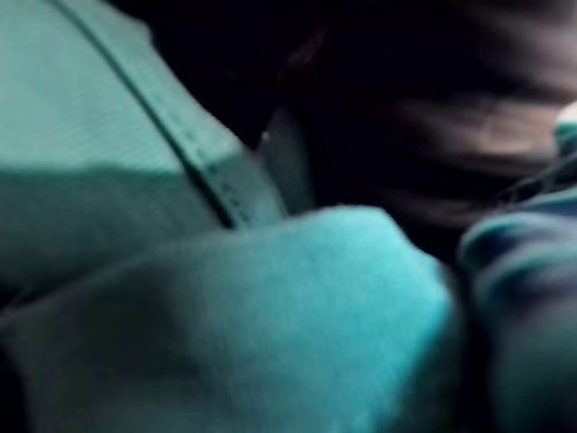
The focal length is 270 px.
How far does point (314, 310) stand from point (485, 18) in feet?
0.250

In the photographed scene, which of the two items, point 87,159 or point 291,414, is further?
point 87,159

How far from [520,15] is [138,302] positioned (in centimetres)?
10.2

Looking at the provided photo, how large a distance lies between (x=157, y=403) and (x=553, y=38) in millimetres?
115

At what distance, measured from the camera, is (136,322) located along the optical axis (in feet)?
0.147

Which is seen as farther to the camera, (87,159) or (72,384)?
(87,159)

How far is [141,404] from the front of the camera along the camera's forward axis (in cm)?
4.3

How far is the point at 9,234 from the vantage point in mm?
46

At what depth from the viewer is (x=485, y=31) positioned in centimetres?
6.4

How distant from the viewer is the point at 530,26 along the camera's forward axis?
64 mm

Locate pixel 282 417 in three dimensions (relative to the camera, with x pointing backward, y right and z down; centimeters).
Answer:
(-4.1, -0.2, 2.9)

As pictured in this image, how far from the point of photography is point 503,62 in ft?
0.222

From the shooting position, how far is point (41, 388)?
4.3 cm

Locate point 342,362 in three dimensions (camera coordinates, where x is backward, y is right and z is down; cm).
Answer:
(-4.4, 0.7, 2.2)

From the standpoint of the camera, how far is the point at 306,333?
0.147ft

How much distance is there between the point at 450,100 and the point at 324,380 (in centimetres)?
7.4

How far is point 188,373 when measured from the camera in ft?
0.137

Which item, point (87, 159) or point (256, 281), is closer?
point (256, 281)

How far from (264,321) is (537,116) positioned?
8.7 cm

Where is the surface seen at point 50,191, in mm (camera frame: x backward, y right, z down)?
(-52, -47, -6)
